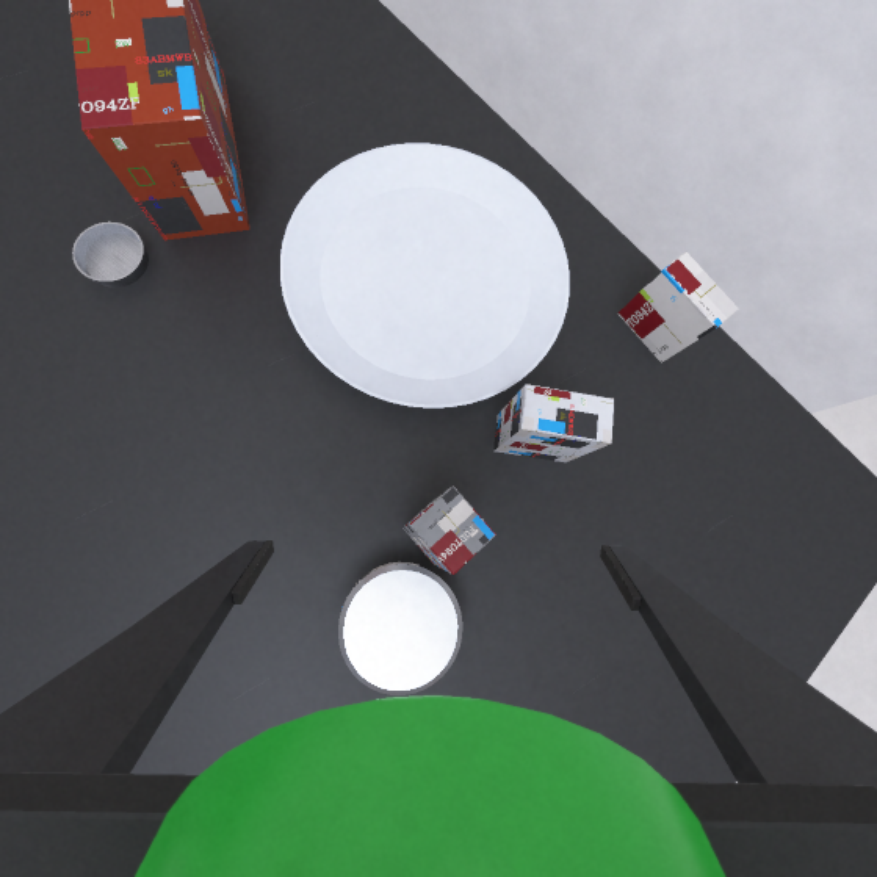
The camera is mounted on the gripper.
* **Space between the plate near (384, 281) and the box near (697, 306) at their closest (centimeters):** 5.3 centimeters
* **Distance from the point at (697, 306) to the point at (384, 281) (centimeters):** 24.6 centimeters
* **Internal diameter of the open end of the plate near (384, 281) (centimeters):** 23.3 centimeters
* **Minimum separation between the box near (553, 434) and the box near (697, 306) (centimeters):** 10.6 centimeters
